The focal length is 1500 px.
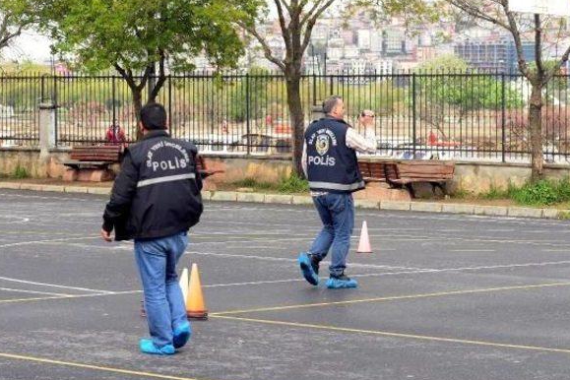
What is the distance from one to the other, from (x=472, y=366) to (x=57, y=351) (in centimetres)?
309

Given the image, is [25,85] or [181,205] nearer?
[181,205]

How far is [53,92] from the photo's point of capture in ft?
130

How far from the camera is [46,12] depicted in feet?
122

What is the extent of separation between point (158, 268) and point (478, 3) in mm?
22605

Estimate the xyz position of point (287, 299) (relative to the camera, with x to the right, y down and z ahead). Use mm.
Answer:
(28, 1050, 14380)

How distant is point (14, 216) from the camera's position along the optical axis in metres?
26.4

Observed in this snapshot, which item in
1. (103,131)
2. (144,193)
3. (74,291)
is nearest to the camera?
(144,193)

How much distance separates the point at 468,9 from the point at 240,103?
323 inches

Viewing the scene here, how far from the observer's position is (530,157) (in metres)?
33.0

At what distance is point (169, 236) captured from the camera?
36.3 feet

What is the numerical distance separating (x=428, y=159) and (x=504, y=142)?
167cm

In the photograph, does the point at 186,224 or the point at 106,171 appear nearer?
the point at 186,224

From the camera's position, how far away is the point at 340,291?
15009mm

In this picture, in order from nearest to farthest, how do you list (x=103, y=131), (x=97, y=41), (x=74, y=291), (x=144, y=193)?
(x=144, y=193) < (x=74, y=291) < (x=97, y=41) < (x=103, y=131)

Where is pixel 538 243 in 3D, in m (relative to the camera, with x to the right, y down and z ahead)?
(3.59, 0.76, 21.25)

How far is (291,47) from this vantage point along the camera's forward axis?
3471 centimetres

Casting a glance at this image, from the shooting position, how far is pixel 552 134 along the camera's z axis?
112ft

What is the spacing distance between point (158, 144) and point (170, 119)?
1048 inches

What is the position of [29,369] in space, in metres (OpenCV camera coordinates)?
(-1.79, 1.26, 10.51)

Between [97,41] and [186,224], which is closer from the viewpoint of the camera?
[186,224]

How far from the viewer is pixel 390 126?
127 ft

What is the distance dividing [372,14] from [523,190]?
22.6 ft
